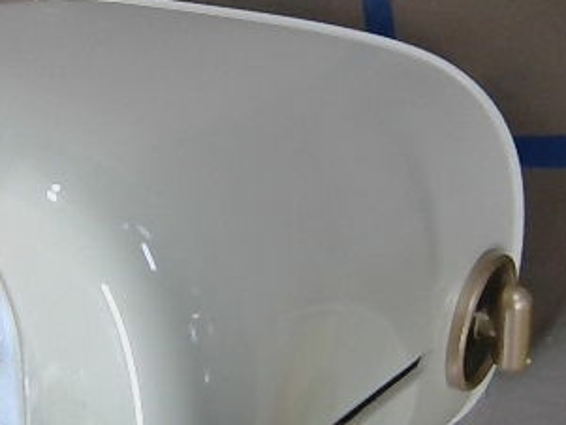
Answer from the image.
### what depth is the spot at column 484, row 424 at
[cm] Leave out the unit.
31.6

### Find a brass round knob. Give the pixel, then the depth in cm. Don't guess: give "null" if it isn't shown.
column 487, row 324, 24.1 centimeters

